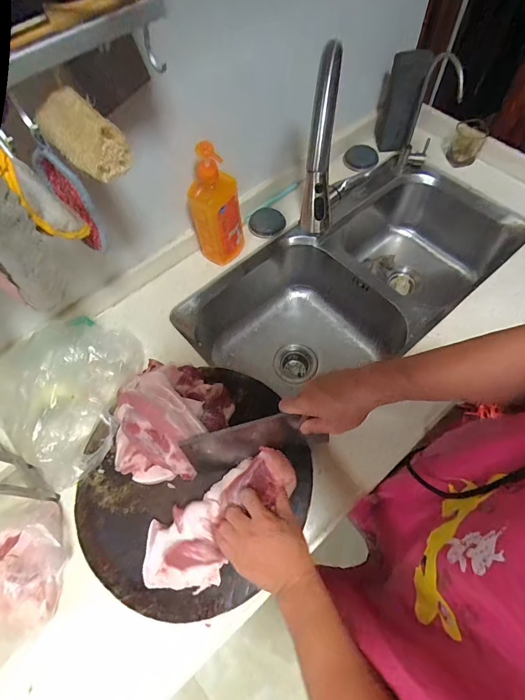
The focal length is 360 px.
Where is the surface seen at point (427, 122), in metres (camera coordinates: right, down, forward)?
(0.412, -0.566, 0.909)

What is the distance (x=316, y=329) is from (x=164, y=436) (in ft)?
1.86

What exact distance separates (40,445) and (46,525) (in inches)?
4.39

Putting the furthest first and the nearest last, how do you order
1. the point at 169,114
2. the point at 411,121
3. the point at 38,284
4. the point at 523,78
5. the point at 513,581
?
the point at 411,121
the point at 523,78
the point at 169,114
the point at 38,284
the point at 513,581

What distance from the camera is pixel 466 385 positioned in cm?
40.5

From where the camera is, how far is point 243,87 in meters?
0.79

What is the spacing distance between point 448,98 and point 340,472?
1.15m

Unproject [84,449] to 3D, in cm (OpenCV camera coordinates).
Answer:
(-29.2, 16.3, 59.9)

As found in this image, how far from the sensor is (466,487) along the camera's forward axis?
0.39m

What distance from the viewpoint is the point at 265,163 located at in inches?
39.17

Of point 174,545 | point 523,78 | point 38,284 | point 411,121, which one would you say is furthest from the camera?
point 411,121

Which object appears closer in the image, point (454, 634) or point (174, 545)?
point (454, 634)

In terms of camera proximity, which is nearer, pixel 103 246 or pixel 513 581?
pixel 513 581

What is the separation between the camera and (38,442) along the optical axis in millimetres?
507

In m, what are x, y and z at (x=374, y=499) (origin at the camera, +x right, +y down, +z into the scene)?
(0.187, 0.249, 0.609)

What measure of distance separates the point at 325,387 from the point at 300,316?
1.738 ft

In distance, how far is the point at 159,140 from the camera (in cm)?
62.4

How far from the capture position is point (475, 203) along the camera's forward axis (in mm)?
892

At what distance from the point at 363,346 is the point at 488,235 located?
0.41 meters

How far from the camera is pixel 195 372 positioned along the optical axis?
0.61 meters

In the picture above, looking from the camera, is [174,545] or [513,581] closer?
[513,581]

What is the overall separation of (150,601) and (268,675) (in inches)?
32.92

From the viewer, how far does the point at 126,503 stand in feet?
1.83
